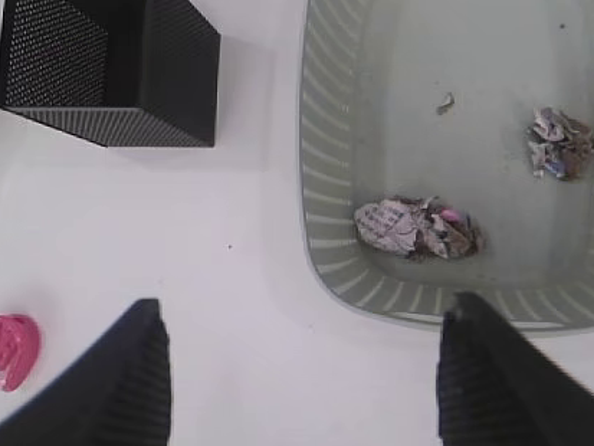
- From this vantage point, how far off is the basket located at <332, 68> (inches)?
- I'd say 14.3in.
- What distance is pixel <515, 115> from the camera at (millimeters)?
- Somewhere near 383mm.
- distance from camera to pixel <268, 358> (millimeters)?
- It's 404mm away.
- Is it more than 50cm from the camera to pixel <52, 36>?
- No
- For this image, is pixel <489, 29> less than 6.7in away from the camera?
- No
